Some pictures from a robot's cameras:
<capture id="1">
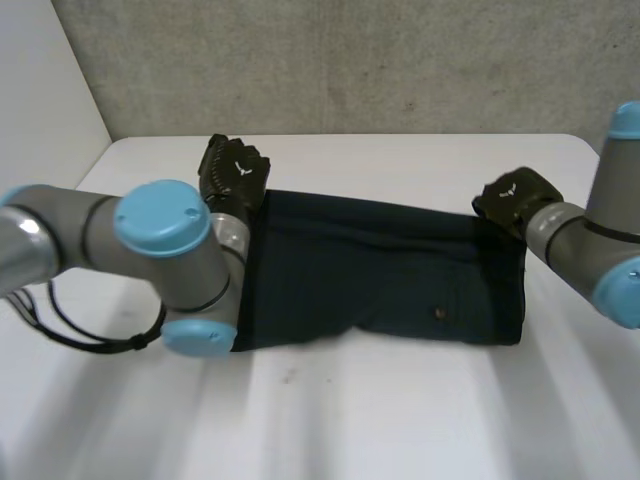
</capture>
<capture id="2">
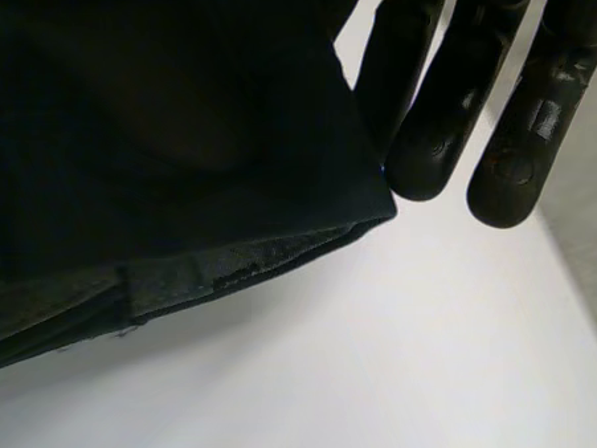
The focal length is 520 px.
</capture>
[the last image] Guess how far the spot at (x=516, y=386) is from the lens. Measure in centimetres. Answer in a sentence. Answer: Along the camera's viewing axis, the spot at (x=516, y=386) is 40 cm out.
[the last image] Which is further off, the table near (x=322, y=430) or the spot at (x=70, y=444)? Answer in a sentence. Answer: For the table near (x=322, y=430) versus the spot at (x=70, y=444), the deeper object is the table near (x=322, y=430).
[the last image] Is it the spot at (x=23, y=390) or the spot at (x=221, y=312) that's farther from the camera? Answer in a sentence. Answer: As for the spot at (x=23, y=390) and the spot at (x=221, y=312), the farther away is the spot at (x=221, y=312).
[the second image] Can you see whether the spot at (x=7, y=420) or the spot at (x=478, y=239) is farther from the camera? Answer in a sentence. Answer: Depth comparison of the spot at (x=7, y=420) and the spot at (x=478, y=239): the farther is the spot at (x=478, y=239).
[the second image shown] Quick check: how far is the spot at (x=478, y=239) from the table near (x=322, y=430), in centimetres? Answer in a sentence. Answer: The 3D distance between the spot at (x=478, y=239) and the table near (x=322, y=430) comes to 25 cm.
